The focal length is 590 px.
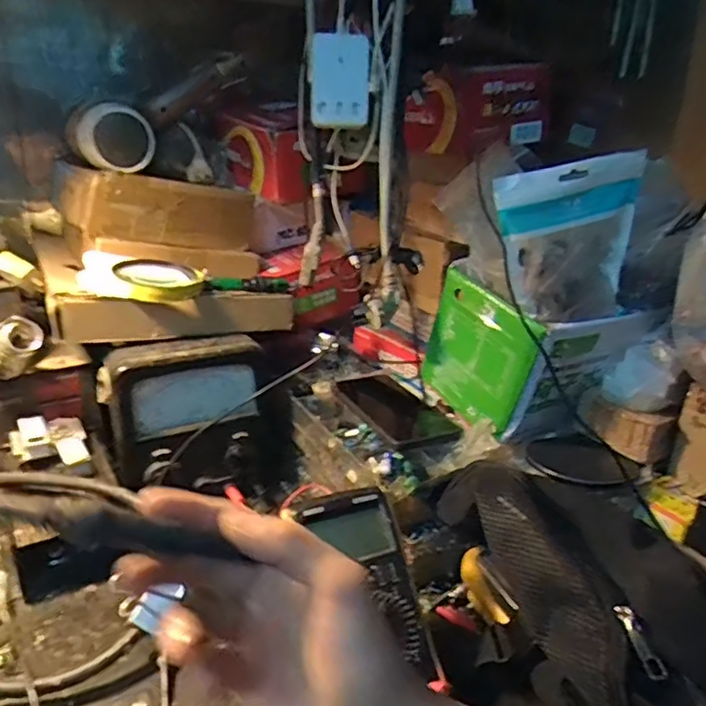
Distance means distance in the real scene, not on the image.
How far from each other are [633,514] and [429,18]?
0.471 metres

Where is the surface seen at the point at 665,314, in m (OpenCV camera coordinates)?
(0.288, -0.035, 0.539)

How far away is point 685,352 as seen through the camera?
42.1 cm

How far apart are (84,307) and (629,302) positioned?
520 millimetres

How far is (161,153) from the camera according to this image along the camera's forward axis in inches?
30.34

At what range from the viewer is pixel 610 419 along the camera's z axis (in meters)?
0.552

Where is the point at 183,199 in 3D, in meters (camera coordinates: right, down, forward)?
(-0.200, -0.181, 0.690)

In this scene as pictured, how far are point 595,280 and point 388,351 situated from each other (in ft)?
1.137

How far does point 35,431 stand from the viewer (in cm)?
62.2

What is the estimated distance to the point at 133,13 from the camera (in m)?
1.229

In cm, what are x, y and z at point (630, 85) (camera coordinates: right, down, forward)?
(32.0, -30.9, 67.5)

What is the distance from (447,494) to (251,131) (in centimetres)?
51.3

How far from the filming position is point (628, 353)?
556mm

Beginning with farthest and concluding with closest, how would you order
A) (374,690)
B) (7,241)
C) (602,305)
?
(7,241)
(602,305)
(374,690)

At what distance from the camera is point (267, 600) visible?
303 mm

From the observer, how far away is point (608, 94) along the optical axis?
2.231 feet

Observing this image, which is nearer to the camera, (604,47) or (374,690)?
(374,690)

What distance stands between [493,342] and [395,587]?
0.237 metres

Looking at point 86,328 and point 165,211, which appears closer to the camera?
point 86,328

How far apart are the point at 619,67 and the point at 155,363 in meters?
0.606

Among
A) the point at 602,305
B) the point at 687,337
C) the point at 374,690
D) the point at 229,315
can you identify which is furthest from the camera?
the point at 229,315

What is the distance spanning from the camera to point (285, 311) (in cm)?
68.1

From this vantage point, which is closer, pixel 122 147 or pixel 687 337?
pixel 687 337
